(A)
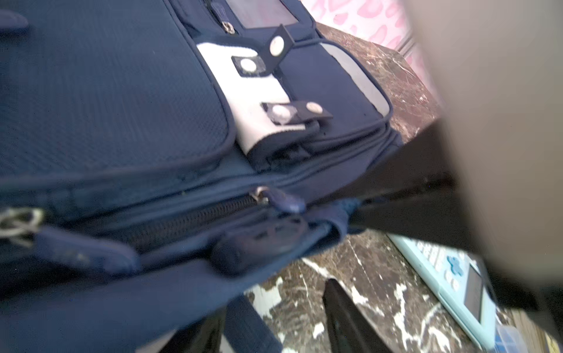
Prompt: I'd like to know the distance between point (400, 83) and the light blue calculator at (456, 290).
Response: 42.7 cm.

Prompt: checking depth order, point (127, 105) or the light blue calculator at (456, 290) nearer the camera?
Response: Point (127, 105).

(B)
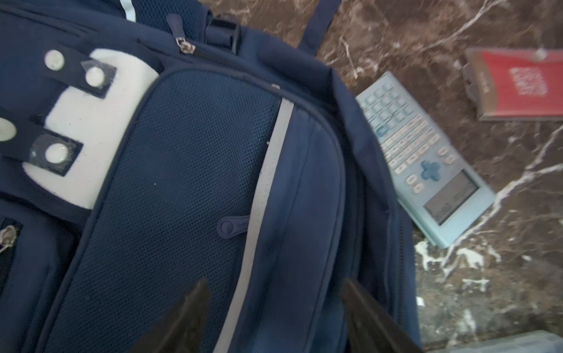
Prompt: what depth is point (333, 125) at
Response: 13.9 cm.

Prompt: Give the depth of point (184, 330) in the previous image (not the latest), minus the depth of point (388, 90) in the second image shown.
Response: -15.1 cm.

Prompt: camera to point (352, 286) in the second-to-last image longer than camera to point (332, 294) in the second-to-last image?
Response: Yes.

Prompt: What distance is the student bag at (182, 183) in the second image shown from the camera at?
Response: 13.7 cm.

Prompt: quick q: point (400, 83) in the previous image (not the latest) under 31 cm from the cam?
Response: No.

